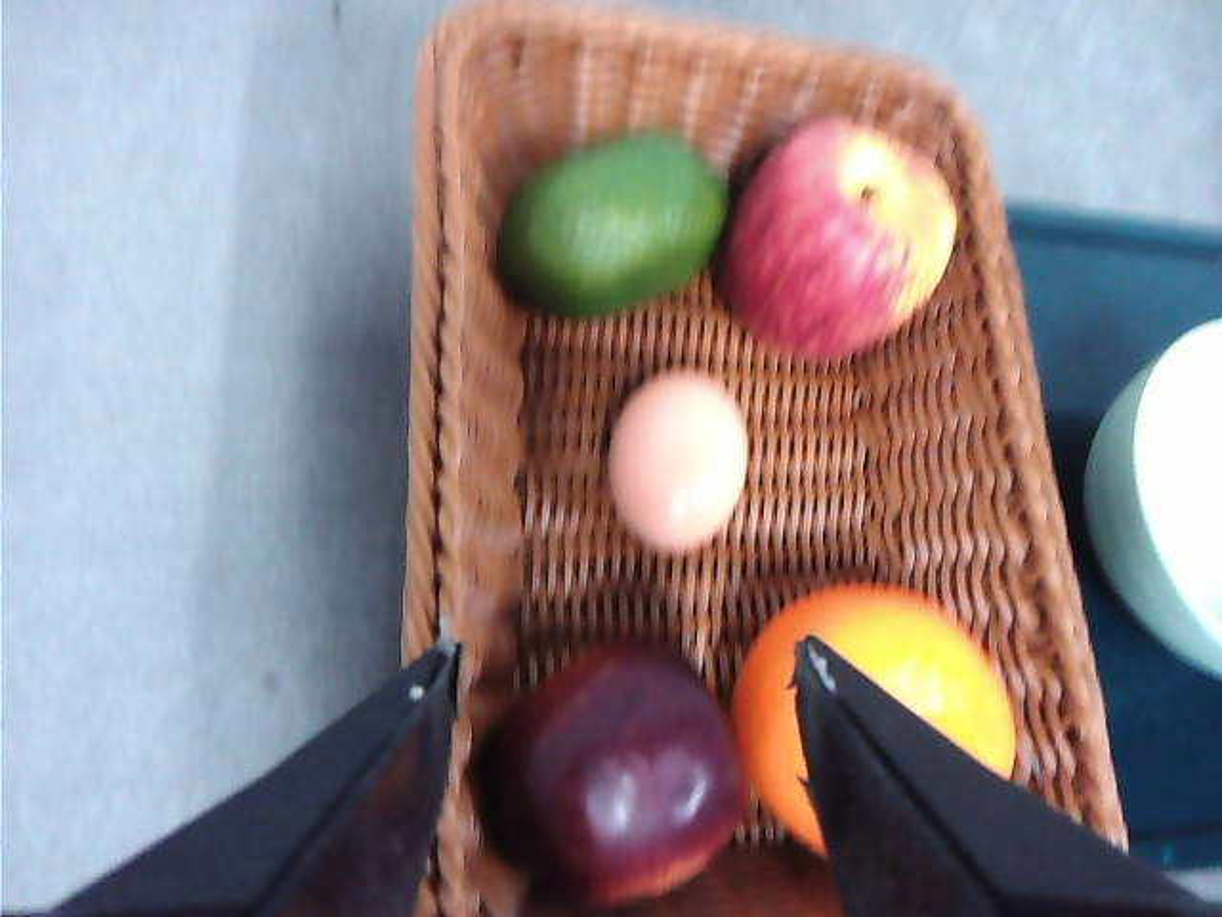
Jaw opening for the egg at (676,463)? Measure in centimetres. 4.2 centimetres.
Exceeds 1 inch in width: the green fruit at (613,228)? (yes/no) Yes.
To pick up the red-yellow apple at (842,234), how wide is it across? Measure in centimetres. 6.9 centimetres.
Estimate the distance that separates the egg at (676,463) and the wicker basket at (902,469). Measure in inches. 3.8 inches.
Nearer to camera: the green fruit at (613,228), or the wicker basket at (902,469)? The green fruit.
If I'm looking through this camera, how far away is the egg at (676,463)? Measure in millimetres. 262 millimetres.
